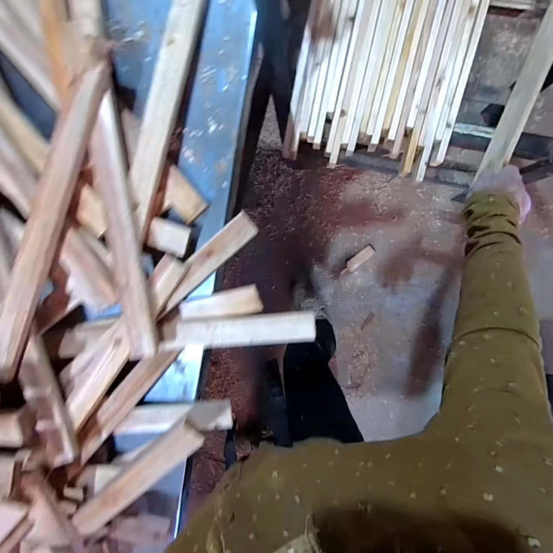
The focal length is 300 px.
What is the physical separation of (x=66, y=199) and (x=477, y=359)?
548 mm

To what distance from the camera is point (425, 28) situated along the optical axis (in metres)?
0.597

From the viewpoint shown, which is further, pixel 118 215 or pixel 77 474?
pixel 77 474

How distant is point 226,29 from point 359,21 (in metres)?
0.325

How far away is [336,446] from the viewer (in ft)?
0.997

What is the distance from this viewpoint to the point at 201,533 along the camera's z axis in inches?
10.60

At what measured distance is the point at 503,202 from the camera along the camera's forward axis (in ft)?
1.464

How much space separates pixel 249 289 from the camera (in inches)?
18.74

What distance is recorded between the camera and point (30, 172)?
1.448ft

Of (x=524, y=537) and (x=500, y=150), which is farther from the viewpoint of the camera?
(x=500, y=150)

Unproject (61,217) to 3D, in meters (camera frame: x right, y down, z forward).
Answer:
(-0.312, -0.086, 0.439)

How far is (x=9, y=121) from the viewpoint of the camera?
43.1 cm

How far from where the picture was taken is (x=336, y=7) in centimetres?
60.6

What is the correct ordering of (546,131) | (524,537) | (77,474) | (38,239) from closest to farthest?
(524,537) < (38,239) < (77,474) < (546,131)

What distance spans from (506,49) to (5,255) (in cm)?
153.8

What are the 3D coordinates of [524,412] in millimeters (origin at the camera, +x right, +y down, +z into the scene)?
(194, 106, 237)

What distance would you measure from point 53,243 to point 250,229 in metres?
0.289

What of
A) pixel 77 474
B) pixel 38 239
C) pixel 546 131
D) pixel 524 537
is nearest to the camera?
pixel 524 537

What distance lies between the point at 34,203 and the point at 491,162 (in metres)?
0.733

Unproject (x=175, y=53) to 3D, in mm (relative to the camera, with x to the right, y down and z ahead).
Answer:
(-144, -317, 430)

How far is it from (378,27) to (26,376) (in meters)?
0.885

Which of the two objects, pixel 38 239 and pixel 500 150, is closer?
pixel 38 239

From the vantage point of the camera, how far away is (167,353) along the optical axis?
0.497 meters
